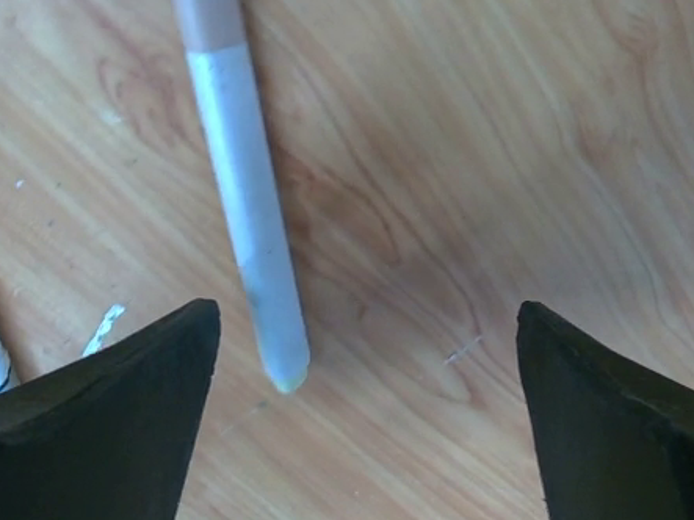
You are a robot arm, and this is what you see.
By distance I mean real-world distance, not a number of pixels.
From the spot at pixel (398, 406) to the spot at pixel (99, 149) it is 10.8 centimetres.
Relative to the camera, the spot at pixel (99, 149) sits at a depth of 14.9 centimetres.
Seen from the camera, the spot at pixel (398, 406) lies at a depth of 18.3 centimetres.
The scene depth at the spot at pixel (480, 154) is 13.7 centimetres.
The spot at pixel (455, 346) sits 16.8 centimetres from the camera.
